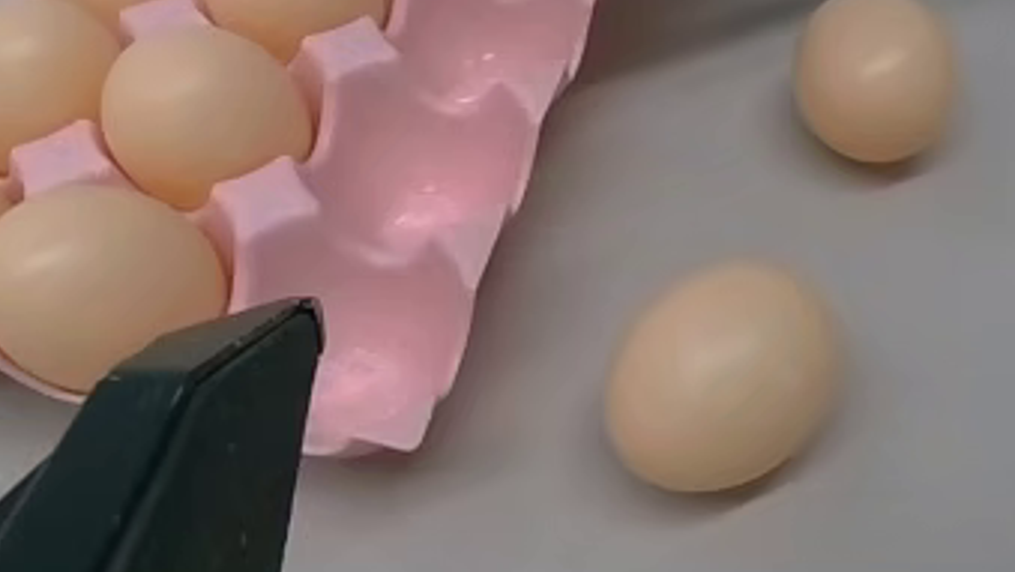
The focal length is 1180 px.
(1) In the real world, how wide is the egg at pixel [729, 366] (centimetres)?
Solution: 4.5 cm
